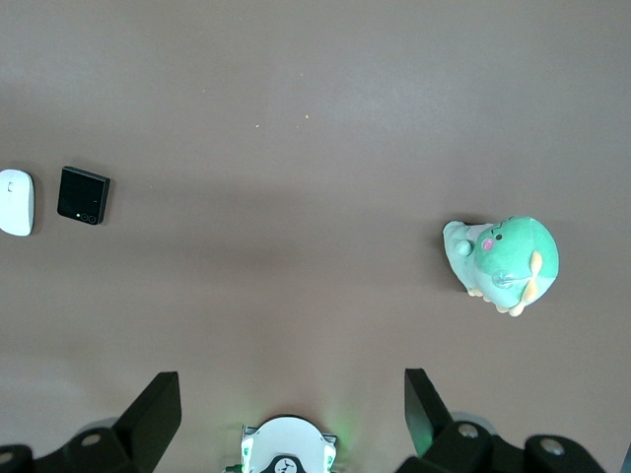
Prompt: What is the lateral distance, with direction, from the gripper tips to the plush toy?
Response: Right by 25.4 cm

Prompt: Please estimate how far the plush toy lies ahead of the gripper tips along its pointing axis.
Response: 32.2 cm

